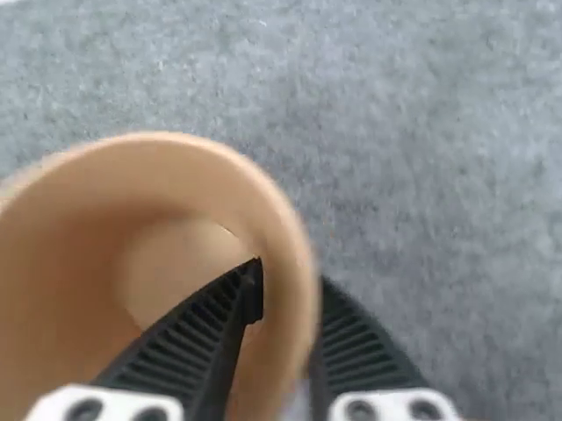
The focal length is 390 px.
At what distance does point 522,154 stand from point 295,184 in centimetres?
10.3

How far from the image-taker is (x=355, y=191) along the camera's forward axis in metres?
0.179

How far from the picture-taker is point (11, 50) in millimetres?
214

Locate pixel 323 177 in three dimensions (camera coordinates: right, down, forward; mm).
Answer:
(16, -16, 182)

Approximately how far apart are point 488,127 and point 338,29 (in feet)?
0.288

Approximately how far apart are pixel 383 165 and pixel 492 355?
0.090m

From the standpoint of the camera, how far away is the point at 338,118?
0.189 meters

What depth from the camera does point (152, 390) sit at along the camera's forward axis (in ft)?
0.263

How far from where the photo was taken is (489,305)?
163 mm

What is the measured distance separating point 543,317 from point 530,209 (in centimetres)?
4.5

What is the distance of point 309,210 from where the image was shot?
178 mm

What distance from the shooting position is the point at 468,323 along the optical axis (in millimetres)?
162

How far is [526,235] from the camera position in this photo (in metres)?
0.169

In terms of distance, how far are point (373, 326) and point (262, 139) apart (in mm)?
114

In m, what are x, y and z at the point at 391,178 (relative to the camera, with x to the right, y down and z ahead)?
(0.046, -0.015, 0.180)

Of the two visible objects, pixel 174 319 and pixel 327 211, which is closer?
pixel 174 319

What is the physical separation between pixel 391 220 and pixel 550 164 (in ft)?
0.246

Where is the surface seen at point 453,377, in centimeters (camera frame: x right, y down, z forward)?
(6.5, 6.6, 15.7)

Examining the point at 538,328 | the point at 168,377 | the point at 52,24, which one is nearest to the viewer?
the point at 168,377

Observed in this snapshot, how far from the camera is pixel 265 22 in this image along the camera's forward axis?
20.6 centimetres

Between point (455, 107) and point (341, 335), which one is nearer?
point (341, 335)

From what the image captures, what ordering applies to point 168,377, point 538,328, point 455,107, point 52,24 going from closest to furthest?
point 168,377 → point 538,328 → point 455,107 → point 52,24

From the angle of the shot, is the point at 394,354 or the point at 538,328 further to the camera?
the point at 538,328
